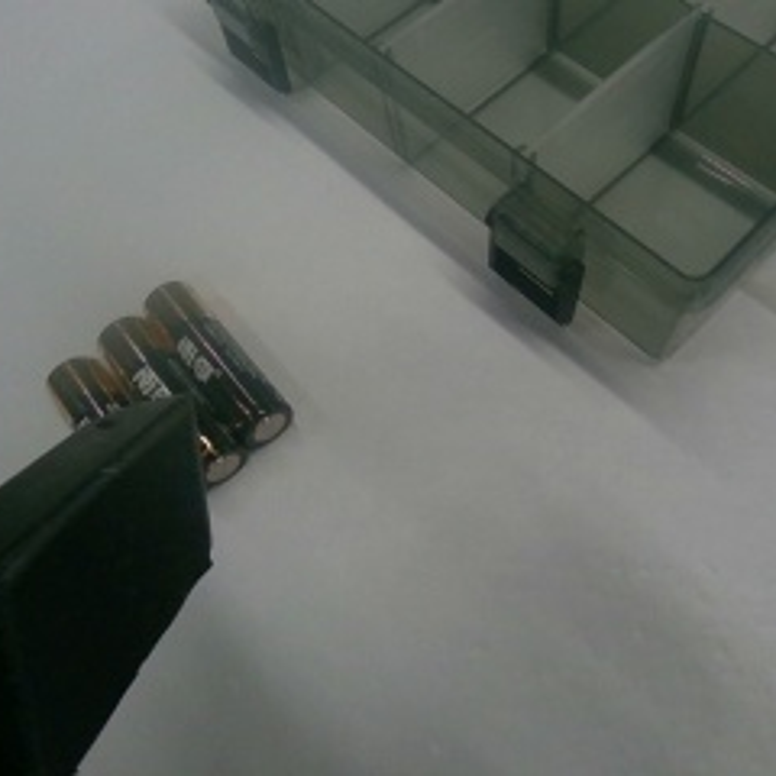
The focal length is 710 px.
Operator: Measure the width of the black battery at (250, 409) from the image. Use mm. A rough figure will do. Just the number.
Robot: 14
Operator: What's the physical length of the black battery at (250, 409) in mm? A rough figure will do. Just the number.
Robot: 50
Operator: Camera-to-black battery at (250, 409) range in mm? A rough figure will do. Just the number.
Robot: 169
